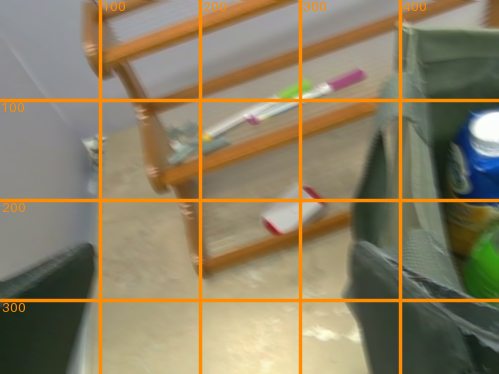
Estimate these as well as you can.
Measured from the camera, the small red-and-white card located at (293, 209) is 22.4 in away.
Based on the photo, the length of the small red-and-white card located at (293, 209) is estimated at 3.2 in.
